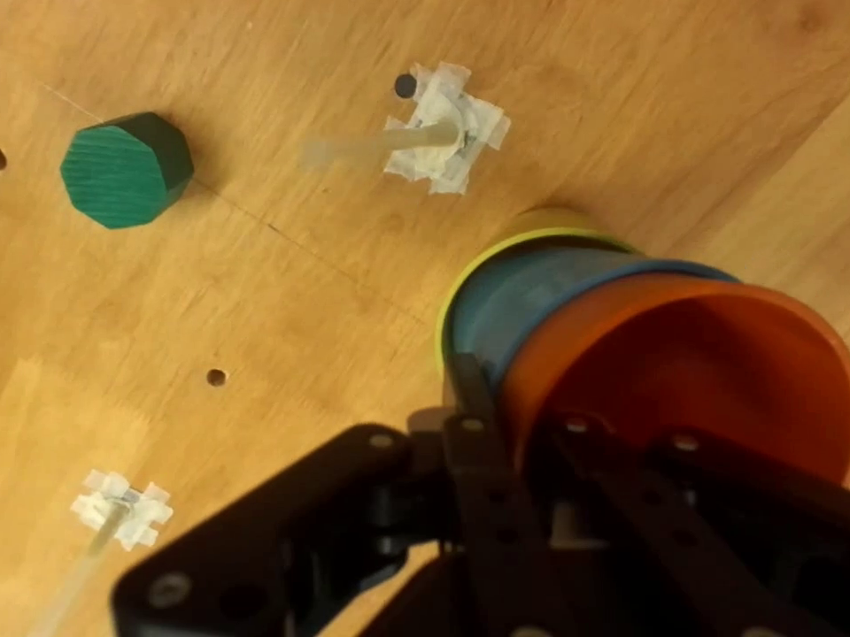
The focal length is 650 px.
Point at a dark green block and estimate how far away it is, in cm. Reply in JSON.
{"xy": [119, 172], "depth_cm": 23.6}
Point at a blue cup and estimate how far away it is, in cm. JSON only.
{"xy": [526, 279], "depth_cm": 17.9}
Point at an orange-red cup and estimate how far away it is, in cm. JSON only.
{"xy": [725, 372], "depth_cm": 18.0}
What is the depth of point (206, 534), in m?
0.10
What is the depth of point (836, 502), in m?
0.10
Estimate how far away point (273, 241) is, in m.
0.28
